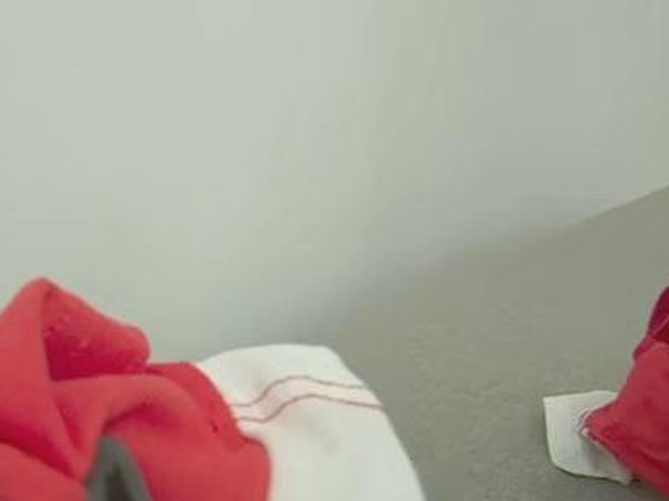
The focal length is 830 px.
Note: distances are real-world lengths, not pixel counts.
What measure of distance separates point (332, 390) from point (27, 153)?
0.616m

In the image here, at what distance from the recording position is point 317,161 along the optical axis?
3.256ft

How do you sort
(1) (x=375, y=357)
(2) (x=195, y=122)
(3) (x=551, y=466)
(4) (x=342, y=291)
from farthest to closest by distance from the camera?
1. (4) (x=342, y=291)
2. (2) (x=195, y=122)
3. (1) (x=375, y=357)
4. (3) (x=551, y=466)

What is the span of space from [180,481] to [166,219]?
743 mm

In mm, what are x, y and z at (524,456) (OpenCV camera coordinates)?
(121, 134, 570)

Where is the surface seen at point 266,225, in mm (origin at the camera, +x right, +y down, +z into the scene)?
(-73, -27, 951)

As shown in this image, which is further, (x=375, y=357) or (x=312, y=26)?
(x=312, y=26)

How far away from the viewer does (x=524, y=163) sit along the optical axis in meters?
1.353

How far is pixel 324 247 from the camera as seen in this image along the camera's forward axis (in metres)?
1.038

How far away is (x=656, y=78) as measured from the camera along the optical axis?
162.8 centimetres

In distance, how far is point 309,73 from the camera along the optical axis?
3.097ft

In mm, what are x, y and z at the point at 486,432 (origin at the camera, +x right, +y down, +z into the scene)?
(102, 124, 592)

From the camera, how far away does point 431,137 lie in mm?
1153

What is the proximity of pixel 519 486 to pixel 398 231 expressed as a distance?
0.630 metres

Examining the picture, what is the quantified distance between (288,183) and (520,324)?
31.7cm

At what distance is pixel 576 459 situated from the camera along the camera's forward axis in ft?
1.812

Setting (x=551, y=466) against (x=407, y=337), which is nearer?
(x=551, y=466)

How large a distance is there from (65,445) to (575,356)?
647 millimetres

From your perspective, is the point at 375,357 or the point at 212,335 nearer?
the point at 375,357

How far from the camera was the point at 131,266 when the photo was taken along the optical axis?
2.653ft

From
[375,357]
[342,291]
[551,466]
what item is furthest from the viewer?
[342,291]

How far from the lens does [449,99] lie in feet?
3.819

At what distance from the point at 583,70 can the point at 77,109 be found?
0.911m
